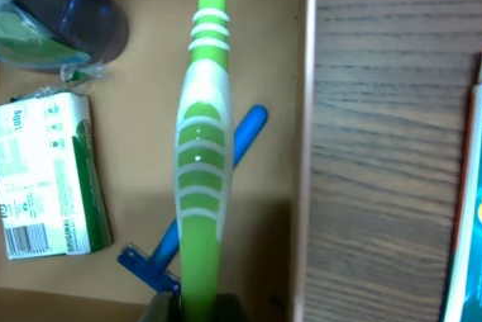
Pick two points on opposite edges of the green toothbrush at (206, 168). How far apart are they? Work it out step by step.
True size ≈ 1.2 cm
Edge pixels: (174, 168), (230, 168)
Apparent size = 230 − 174 = 56 px
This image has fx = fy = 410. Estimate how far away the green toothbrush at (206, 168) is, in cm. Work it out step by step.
Distance from the camera = focal length × true size ÷ apparent size = 410 × 1.2 ÷ 56 = 8.8 cm
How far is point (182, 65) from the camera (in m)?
0.230
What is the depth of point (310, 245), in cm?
21.8
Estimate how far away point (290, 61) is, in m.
0.218
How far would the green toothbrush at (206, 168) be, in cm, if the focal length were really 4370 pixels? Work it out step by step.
Distance from the camera = focal length × true size ÷ apparent size = 4370 × 1.2 ÷ 56 = 93.6 cm
